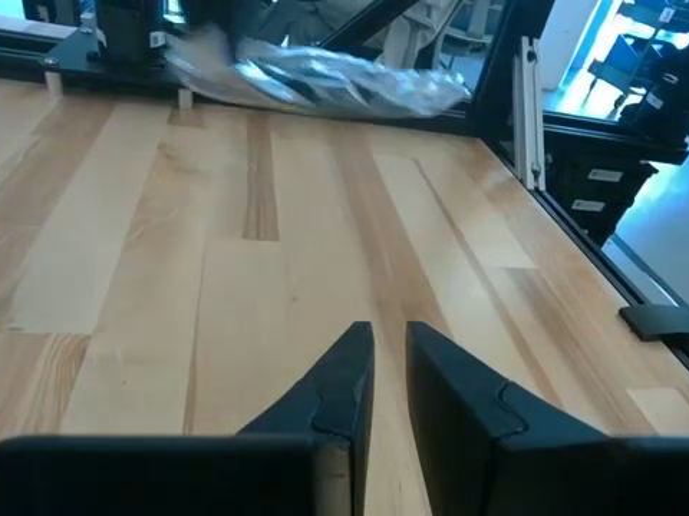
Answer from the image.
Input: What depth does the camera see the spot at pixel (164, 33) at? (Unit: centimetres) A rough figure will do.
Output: The depth is 42 centimetres.
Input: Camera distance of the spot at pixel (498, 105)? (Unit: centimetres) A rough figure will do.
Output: I'd say 48 centimetres.
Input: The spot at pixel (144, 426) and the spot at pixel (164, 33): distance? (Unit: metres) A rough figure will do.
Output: Around 0.37 metres.
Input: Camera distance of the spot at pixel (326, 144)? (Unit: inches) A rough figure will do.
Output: That's 16 inches.
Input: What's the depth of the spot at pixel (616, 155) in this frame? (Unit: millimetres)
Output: About 538 millimetres from the camera.
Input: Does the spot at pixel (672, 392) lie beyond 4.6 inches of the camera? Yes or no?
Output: Yes.
